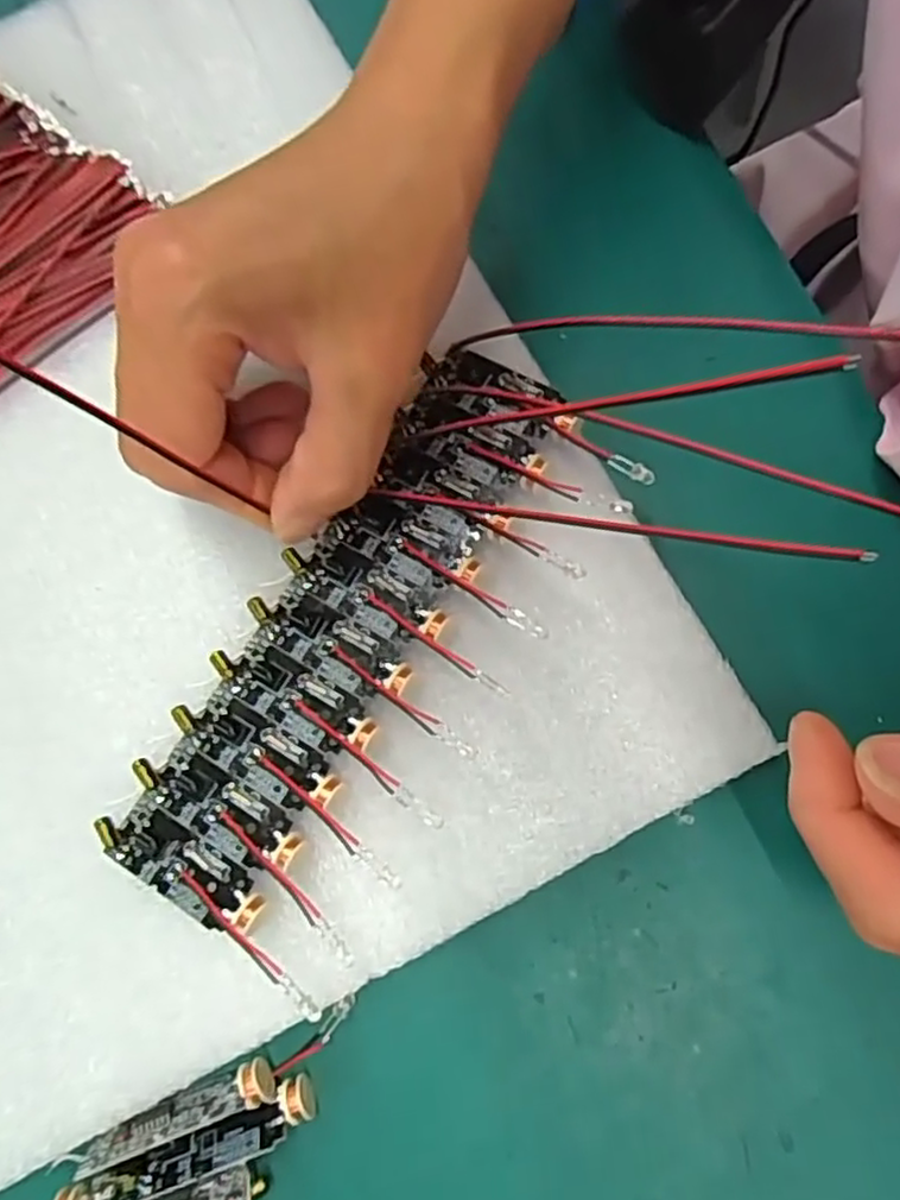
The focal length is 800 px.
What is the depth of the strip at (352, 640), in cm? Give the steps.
Edges: (522, 372), (157, 893)
True size ≈ 15.7 cm
Size in pixels = √((522 - 157)² + (893 - 372)²) = 636 px
Distance from the camera = focal length · true size / size in pixels = 800 · 15.7 / 636 = 19.7 cm
